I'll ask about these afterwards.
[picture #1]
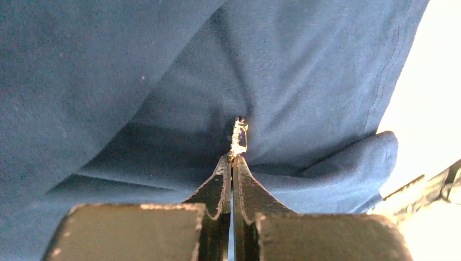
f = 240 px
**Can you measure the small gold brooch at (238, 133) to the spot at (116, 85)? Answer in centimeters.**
roughly 7.5 centimetres

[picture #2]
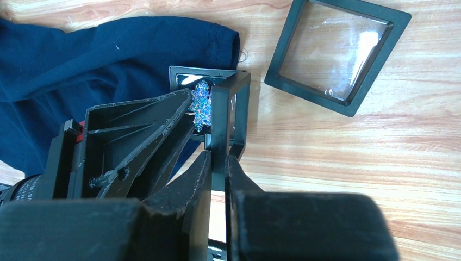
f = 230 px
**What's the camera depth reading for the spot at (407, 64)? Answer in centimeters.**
The camera is 15.7 centimetres from the spot at (407, 64).

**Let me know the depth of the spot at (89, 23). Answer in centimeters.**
Estimated at 24.4 centimetres.

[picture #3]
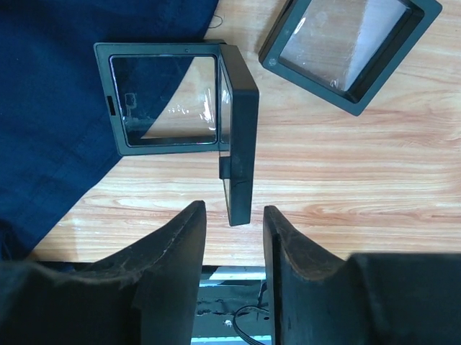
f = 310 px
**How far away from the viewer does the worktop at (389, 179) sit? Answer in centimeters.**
The camera is 23.8 centimetres from the worktop at (389, 179).

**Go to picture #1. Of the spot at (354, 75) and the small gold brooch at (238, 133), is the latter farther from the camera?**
No.

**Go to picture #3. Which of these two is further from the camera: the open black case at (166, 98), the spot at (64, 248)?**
The spot at (64, 248), by depth.

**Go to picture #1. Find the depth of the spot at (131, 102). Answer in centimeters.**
About 12.1 centimetres.

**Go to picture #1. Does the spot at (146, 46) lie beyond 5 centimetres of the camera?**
Yes.

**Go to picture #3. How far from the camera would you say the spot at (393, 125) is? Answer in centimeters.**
It's roughly 21.0 centimetres from the lens.

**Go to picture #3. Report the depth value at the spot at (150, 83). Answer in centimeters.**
Depth: 18.1 centimetres.

